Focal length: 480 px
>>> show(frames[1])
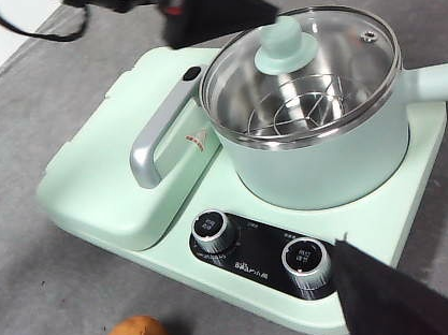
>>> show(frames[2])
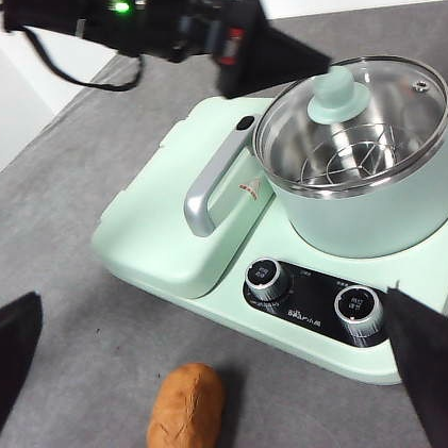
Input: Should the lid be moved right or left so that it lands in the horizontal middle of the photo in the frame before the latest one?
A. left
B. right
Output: A.
